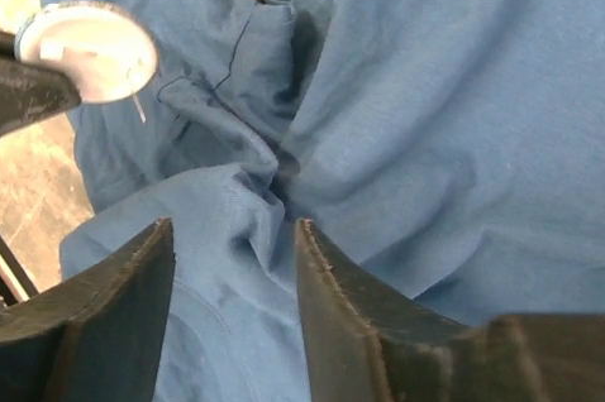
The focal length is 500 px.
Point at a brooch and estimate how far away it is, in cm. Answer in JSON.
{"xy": [90, 53], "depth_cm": 15.5}
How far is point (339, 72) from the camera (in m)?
0.218
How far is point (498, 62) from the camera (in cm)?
20.4
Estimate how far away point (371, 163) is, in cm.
21.4
